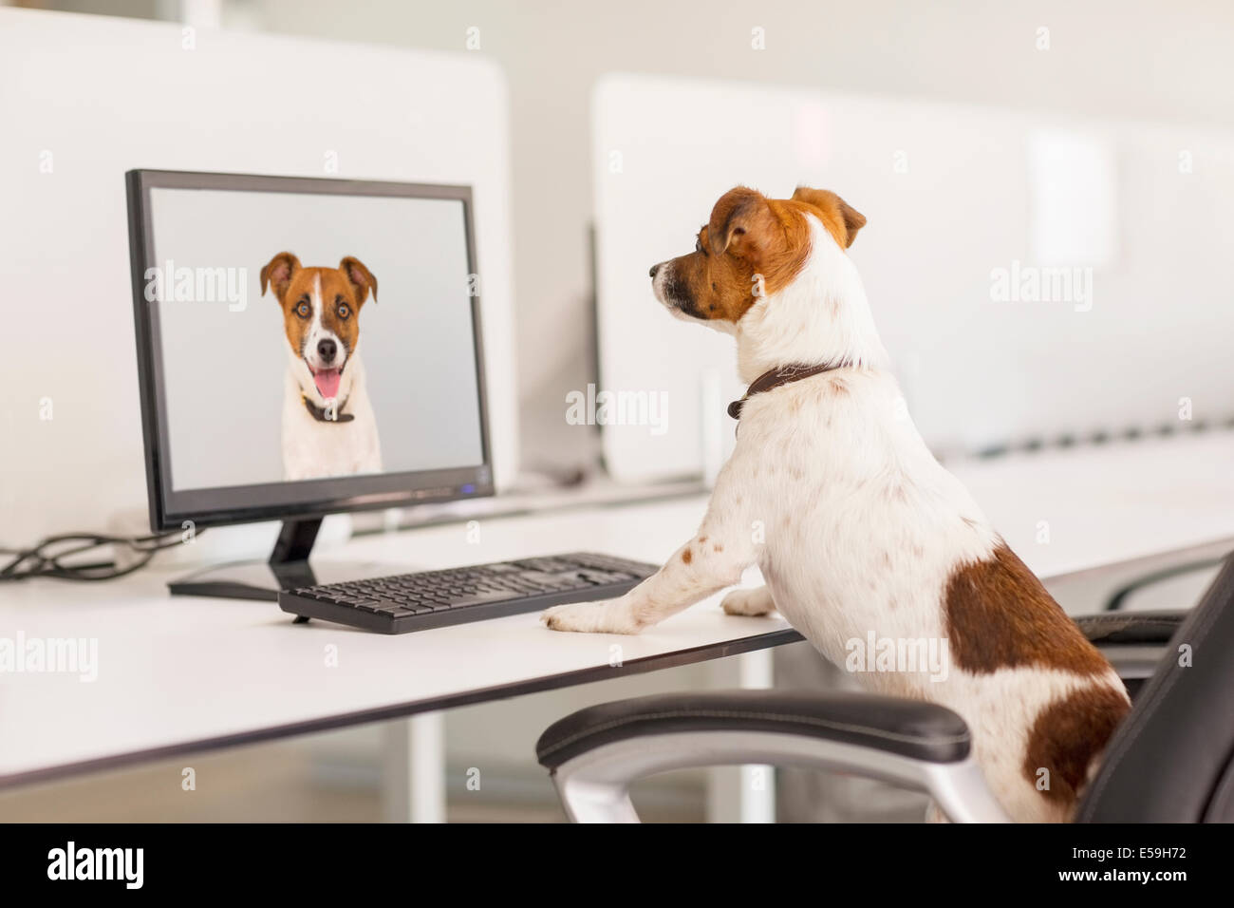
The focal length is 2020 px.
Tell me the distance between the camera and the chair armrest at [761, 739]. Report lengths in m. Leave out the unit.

1.38

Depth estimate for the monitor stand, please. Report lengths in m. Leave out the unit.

1.88

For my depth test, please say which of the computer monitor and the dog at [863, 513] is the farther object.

computer monitor

